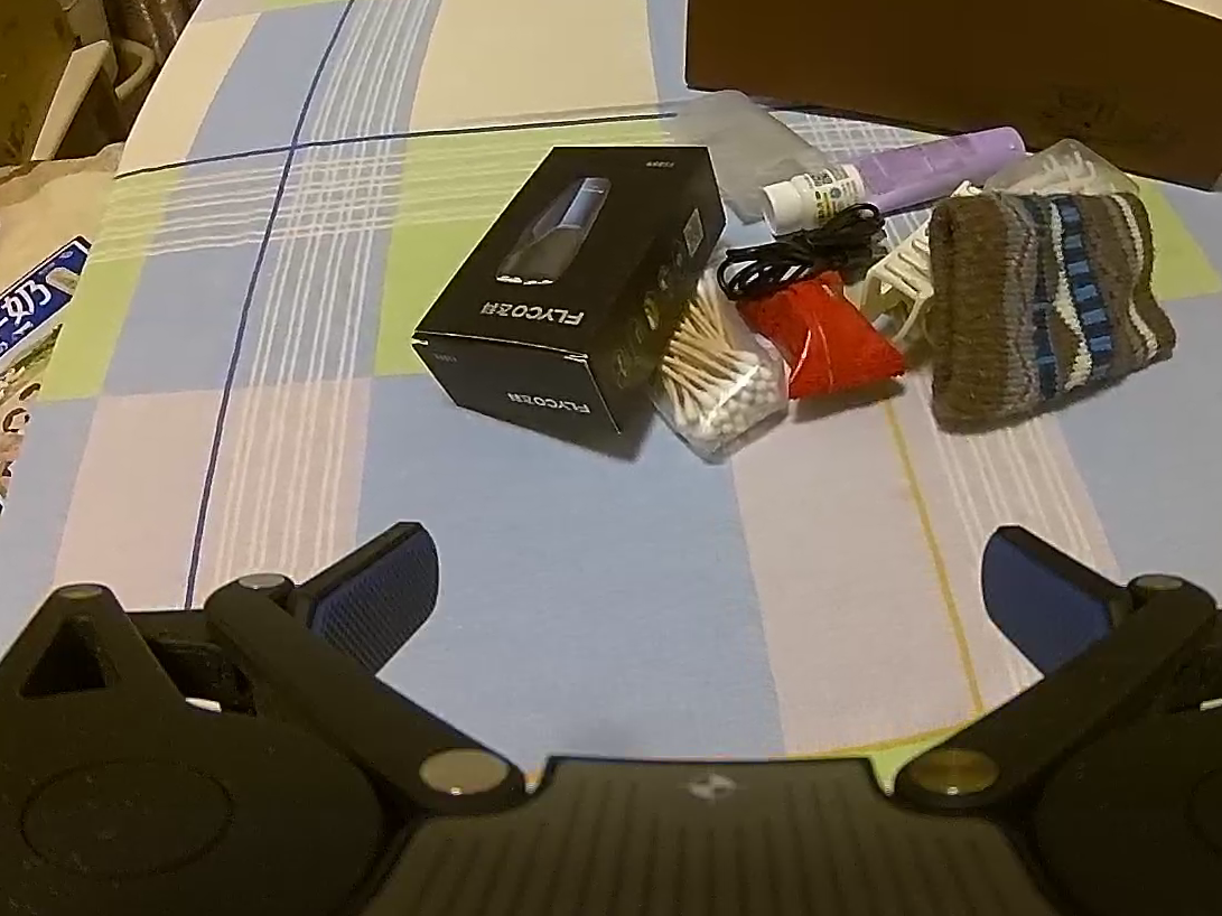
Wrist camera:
**Question:** Which one is deeper in the image, the folded knitted cloth or the white bottle? Reply in plain English.
**Answer:** The white bottle is further.

**Question:** Pick the farther one: the red packet or the open brown box located at 957,56. Reply in plain English.
**Answer:** The open brown box is the farther one.

**Question:** The black FLYCO box located at 571,280 — depth? I need it in mm. Reply in plain English.
**Answer:** 306 mm, roughly.

**Question:** Would you mind estimating how wide the black FLYCO box located at 571,280 is? I need it in mm. Reply in plain English.
**Answer:** Roughly 89 mm.

**Question:** Work out how far the folded knitted cloth located at 1047,301 is from the open brown box located at 957,56. I need it in mm. Reply in plain English.
**Answer:** Around 162 mm.

